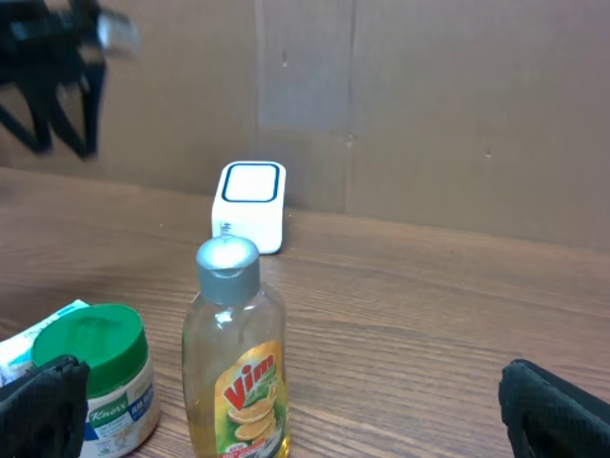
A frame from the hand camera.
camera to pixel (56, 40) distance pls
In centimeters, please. 28.2 centimeters
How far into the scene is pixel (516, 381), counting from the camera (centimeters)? 8.9 centimeters
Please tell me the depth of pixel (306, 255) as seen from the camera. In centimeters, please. 53.6 centimeters
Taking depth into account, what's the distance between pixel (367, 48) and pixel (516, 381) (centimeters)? 53.9 centimeters
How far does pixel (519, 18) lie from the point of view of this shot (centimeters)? 48.1 centimeters
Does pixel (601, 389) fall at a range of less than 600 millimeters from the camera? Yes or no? yes
